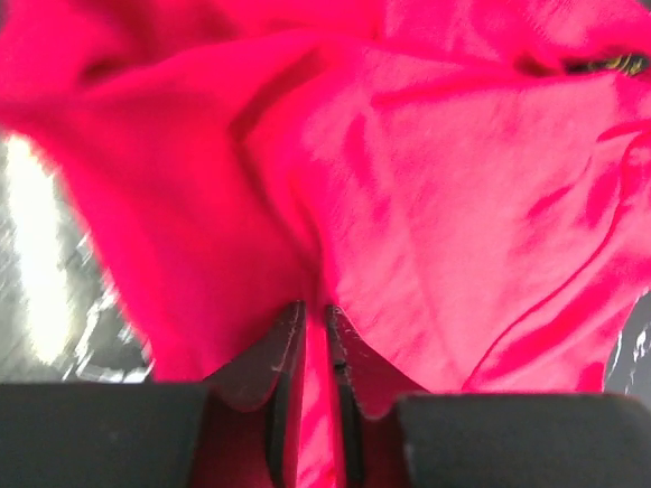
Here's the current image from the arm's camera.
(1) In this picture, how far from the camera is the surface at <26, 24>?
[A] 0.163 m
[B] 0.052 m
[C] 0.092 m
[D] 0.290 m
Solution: C
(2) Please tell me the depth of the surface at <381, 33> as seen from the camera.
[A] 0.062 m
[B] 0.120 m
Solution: B
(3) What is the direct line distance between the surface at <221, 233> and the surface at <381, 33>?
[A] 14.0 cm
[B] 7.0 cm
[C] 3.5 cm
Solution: B
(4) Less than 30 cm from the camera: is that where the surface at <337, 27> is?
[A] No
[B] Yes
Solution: B
